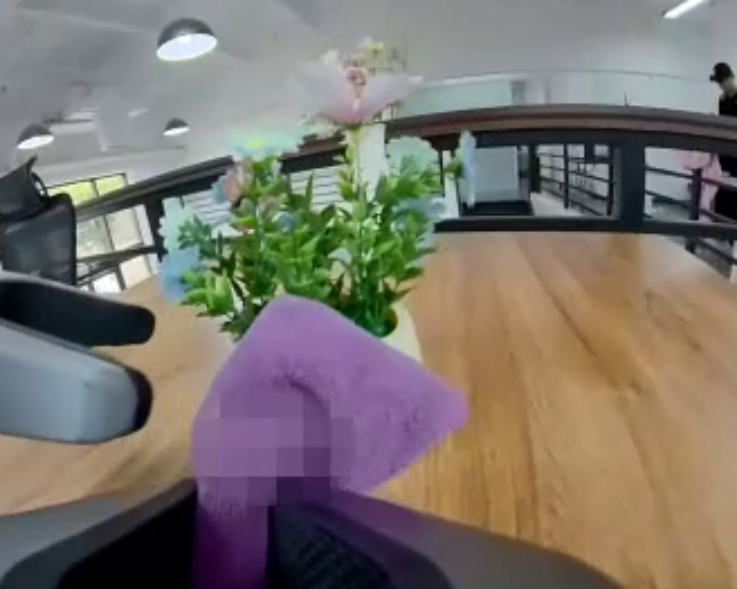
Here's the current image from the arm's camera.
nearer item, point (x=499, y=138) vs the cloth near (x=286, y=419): The cloth near (x=286, y=419).
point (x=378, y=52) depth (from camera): 42 cm.
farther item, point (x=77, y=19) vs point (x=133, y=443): Point (x=77, y=19).
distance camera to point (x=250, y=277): 17 cm.
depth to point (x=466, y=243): 62 cm.
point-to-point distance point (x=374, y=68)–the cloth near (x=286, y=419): 47 cm.
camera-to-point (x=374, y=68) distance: 42 cm.
